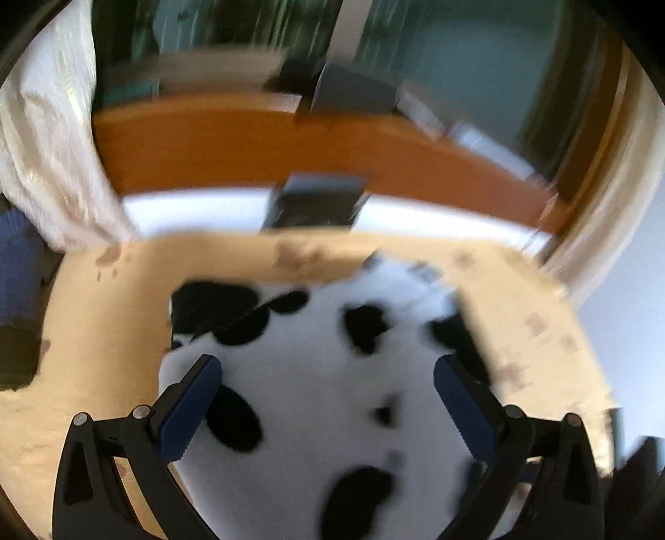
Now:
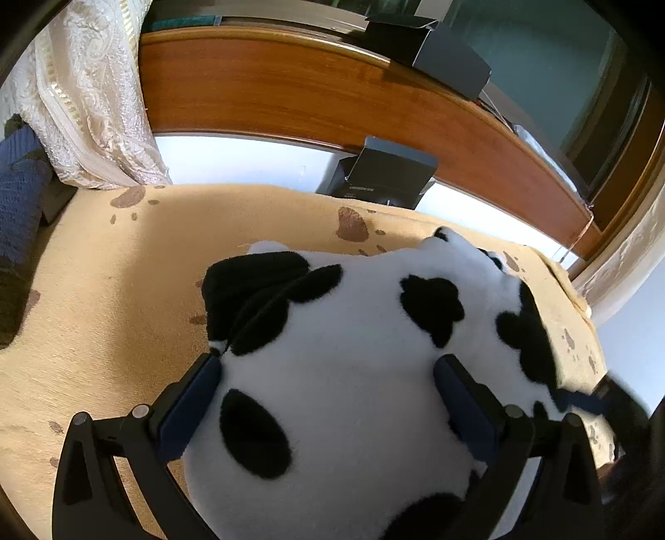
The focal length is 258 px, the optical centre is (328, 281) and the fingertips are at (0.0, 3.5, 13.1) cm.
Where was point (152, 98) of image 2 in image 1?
[113, 171]
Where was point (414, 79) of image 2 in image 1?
[325, 115]
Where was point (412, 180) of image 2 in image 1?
[342, 202]
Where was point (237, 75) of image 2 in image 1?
[177, 144]
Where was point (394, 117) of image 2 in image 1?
[316, 150]
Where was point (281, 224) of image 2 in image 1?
[229, 264]
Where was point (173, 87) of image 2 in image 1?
[128, 160]
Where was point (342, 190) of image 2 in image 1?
[280, 223]
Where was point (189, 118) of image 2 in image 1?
[146, 183]
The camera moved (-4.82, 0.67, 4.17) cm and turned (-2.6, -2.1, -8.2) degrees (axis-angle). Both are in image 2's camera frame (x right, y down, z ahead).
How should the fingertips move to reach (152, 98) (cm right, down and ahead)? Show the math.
Same point in image 1: (113, 171)
Lens distortion: too large to triangulate
Depth ≈ 15.2 cm
Right of the camera ≈ -16.6 cm
Down from the camera ≈ -17.3 cm
From the fingertips = (right, down, depth) - fingertips = (-16.6, -17.3, 15.2) - (0.0, 3.5, 13.1) = (-16.6, -20.8, 2.1) cm
Would closing now pinch that exact spot? no
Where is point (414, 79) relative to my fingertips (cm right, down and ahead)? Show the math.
Same point in image 1: (325, 115)
Lens distortion: too large to triangulate
Depth ≈ 17.5 cm
Right of the camera ≈ 8.0 cm
Down from the camera ≈ -18.8 cm
From the fingertips = (right, down, depth) - fingertips = (8.0, -18.8, 17.5) - (0.0, 3.5, 13.1) = (8.0, -22.3, 4.4) cm
Would closing now pinch that exact spot? no
